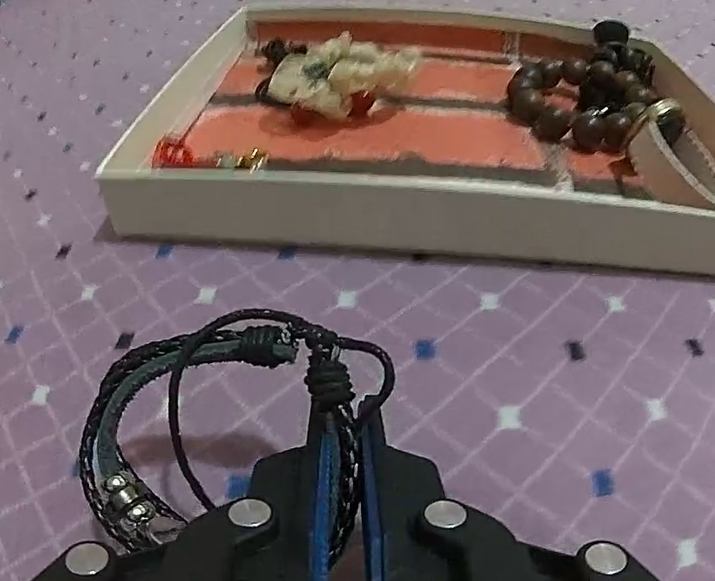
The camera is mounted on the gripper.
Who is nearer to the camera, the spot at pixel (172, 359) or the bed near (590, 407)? The spot at pixel (172, 359)
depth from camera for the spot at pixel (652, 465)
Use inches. 5.4 inches
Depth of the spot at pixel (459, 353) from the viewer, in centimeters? 17.0 centimeters
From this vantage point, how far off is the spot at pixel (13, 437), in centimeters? 14.5 centimeters
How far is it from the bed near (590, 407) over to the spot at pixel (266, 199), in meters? 0.138 meters
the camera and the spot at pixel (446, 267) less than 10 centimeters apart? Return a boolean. False
